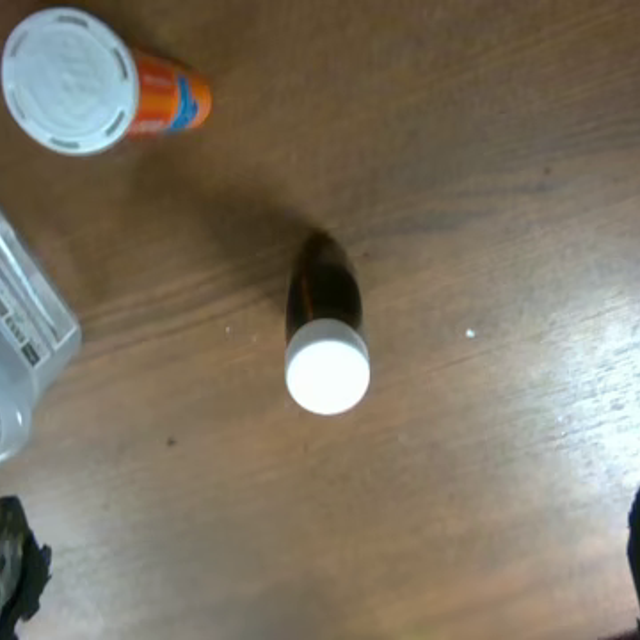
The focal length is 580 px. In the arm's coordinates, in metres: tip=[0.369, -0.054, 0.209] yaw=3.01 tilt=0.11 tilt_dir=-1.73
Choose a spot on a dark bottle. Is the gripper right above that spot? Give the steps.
Dark bottle: pixel (326, 349)
Spot straight below the gripper: (308, 303)
Error right in the picture ~ 0.006 m
Error up in the picture ~ -0.009 m
Picture right, in the arm's axes = (cos(yaw), sin(yaw)) = (cos(3.01), sin(3.01)) = (-0.991, 0.131)
Picture up, in the arm's axes = (-sin(yaw), cos(yaw)) = (-0.131, -0.991)
Move = error right * picture right + error up * picture up = 0.006 * (-0.991, 0.131) + (-0.009) * (-0.131, -0.991) = (-0.005, 0.010) m
Target = tip + move = (0.369, -0.054) + (-0.005, 0.010) = (0.364, -0.044) m
Distance to move = sqrt((-0.005)**2 + 0.010**2) = 0.011 m
Lined up (within 0.02 m)? 0.011 < 0.02, so yes
